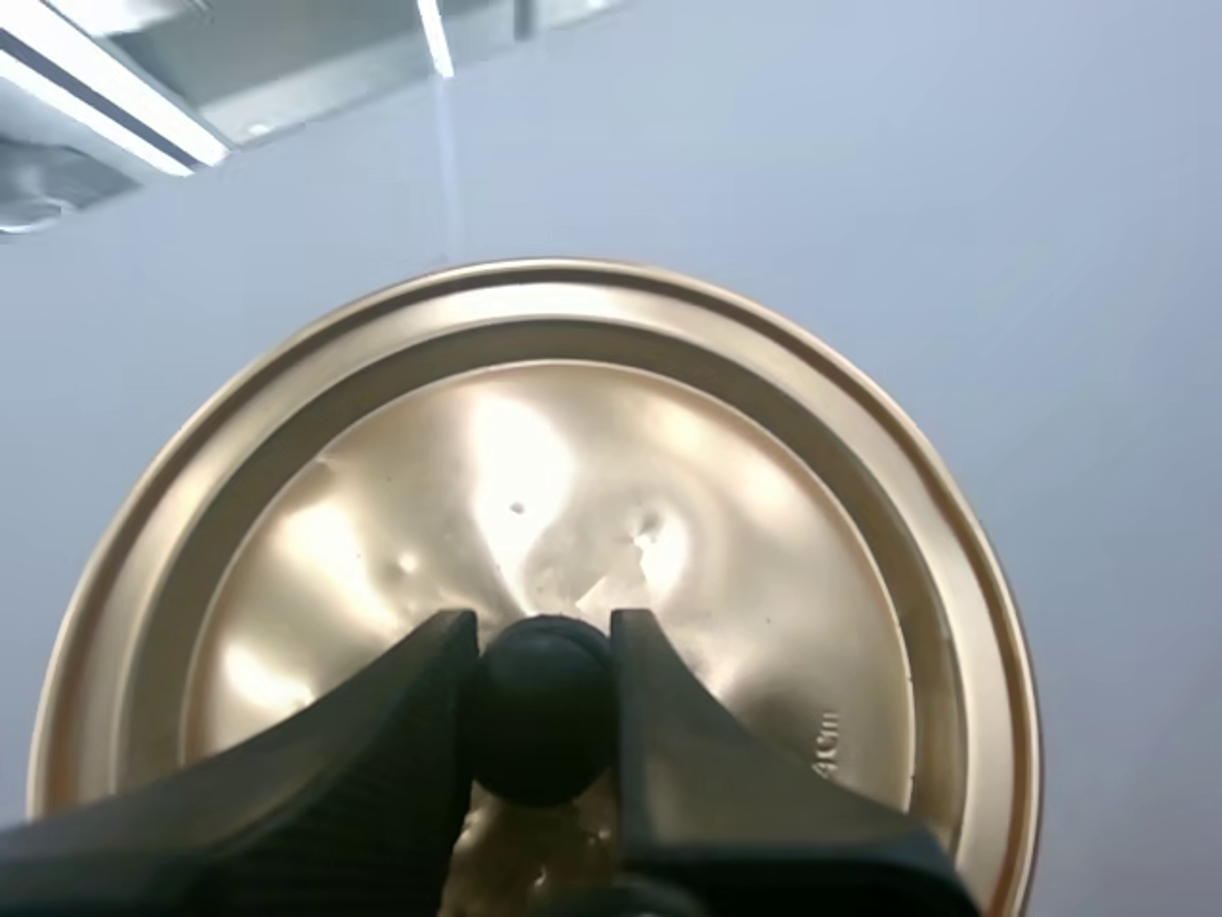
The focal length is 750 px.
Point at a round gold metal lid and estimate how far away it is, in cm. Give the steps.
Position in the image: (524, 438)
Edge pixels: (118, 517), (1015, 610)
Span in pixels = √((1015 - 118)² + (610 - 517)²) = 902 px
Real span ≈ 16.8 cm
Distance from the camera = focal length × real span / span in pixels = 750 × 16.8 / 902 = 14.0 cm
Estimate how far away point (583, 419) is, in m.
0.151
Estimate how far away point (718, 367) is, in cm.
14.9
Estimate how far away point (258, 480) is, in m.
0.146
